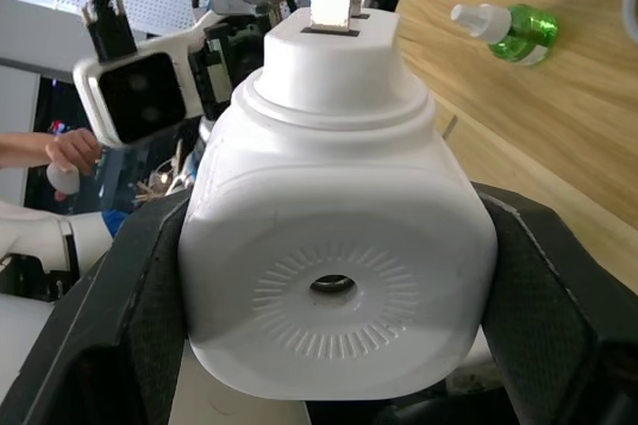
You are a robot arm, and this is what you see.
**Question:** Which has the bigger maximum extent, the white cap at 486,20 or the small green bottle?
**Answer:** the small green bottle

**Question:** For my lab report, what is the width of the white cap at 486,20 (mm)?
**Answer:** 24 mm

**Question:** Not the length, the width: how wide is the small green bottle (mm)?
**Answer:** 36 mm

